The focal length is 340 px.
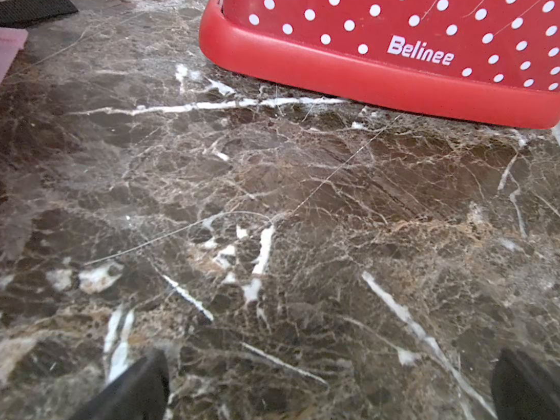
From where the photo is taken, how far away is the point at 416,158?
0.747ft

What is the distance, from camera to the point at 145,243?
182 mm

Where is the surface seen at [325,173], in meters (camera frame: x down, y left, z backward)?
(-0.022, -0.029, -0.213)

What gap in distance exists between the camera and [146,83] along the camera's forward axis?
23.4 cm

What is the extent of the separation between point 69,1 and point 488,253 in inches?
13.00

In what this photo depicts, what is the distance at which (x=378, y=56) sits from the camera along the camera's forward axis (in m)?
0.207

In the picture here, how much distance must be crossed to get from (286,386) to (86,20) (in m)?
0.260

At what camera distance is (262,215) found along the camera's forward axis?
19.5 centimetres

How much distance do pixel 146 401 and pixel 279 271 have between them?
92 millimetres

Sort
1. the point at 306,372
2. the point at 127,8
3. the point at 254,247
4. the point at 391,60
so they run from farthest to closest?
the point at 127,8, the point at 391,60, the point at 254,247, the point at 306,372

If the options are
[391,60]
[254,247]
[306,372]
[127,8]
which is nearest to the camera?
[306,372]

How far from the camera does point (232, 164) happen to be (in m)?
0.209

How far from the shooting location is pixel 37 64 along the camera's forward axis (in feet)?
0.758

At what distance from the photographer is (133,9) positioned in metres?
0.270

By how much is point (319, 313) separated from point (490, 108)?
184mm

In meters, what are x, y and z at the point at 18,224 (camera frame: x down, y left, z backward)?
(0.005, 0.119, -0.181)

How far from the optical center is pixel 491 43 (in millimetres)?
190

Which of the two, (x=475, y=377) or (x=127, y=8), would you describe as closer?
(x=475, y=377)

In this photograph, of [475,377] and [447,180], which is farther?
[447,180]

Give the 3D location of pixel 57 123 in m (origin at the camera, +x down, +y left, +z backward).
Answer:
(-0.047, 0.122, -0.211)

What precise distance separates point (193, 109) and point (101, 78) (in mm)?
60

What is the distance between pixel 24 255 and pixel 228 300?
0.298ft

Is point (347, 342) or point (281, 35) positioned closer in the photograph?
point (347, 342)
